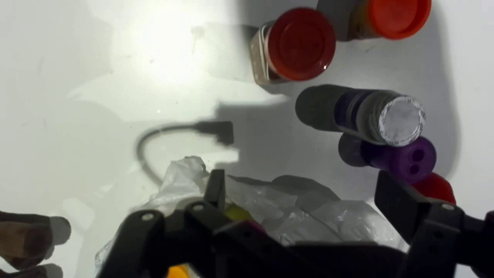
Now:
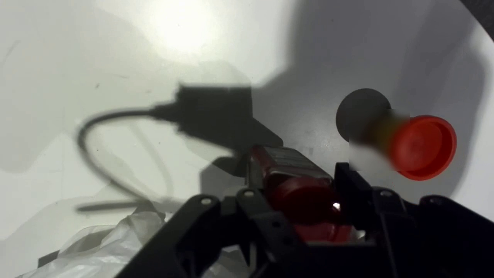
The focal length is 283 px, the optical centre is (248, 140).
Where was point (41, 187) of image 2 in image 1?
[101, 173]
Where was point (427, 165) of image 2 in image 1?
[410, 23]
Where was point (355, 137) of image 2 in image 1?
[342, 35]
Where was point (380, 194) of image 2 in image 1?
on the gripper
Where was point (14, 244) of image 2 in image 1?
[98, 229]
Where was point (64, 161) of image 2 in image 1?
[110, 146]
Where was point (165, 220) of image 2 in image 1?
[207, 169]
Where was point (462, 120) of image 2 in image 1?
out of view
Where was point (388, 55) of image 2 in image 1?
out of view
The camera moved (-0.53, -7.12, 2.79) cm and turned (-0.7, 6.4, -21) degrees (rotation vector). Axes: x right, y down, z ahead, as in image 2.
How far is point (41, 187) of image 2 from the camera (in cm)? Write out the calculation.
Same point in image 1: (101, 173)
Lens distortion: small
Corrected for the turn = (101, 173) rotated by (0.7, -6.4, 21) degrees = (57, 107)
Disparity in y = 107 − 187 = -80 px
Pixels from centre = 107 − 140 = -33 px
Depth = (focal length × move down − pixels from centre × move ahead) / disparity = (283 × (-7.12) − (-33) × 2.79) / (-80) = (-2014.96 − (-92.07)) / (-80) = -1922.89 / (-80) = 24.0 cm
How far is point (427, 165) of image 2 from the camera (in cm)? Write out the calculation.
Same point in image 1: (410, 23)
Lens distortion: small
Corrected for the turn = (410, 23) rotated by (0.7, -6.4, 21) degrees = (401, 83)
Disparity in y = 83 − 165 = -82 px
Pixels from centre = 83 − 140 = -57 px
Depth = (focal length × move down − pixels from centre × move ahead) / disparity = (283 × (-7.12) − (-57) × 2.79) / (-82) = (-2014.96 − (-159.03)) / (-82) = -1855.93 / (-82) = 22.6 cm
